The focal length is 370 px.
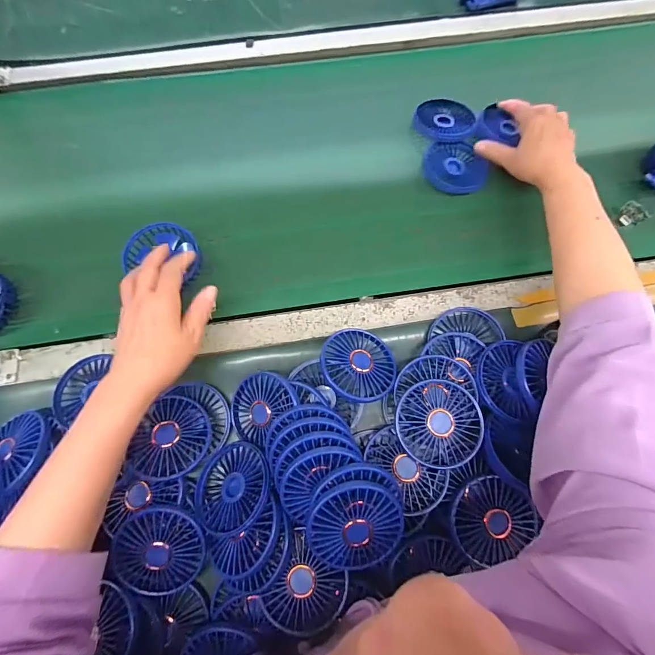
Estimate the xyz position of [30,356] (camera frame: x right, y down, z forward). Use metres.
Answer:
(-0.348, 0.034, 0.439)

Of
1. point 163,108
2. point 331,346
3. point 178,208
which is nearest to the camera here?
point 331,346

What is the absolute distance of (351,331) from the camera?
0.433 metres

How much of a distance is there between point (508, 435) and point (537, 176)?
29.7 cm

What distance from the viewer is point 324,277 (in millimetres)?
538

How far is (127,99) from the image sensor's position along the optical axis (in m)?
0.585

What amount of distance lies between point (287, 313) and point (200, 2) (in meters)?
0.534

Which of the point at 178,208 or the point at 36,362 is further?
the point at 178,208

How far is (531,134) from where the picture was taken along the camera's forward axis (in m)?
0.448

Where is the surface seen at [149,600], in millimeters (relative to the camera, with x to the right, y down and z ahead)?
(-171, 263, 359)

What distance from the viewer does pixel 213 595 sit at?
0.378m

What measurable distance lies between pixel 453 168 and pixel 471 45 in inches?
8.69

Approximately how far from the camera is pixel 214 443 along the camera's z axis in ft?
1.359

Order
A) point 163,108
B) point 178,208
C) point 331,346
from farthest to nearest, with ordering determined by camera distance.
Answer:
point 163,108 → point 178,208 → point 331,346

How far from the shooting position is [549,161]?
0.426m

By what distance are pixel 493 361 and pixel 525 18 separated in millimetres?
551

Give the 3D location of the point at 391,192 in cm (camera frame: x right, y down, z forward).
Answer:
(9.8, -20.5, 56.8)

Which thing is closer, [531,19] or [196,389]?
[196,389]

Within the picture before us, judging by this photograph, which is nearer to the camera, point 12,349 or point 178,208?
point 12,349

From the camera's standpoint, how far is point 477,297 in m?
0.462

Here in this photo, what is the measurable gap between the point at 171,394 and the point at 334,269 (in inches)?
10.74

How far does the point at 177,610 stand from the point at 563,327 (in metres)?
0.480

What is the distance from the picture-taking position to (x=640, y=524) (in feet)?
0.727
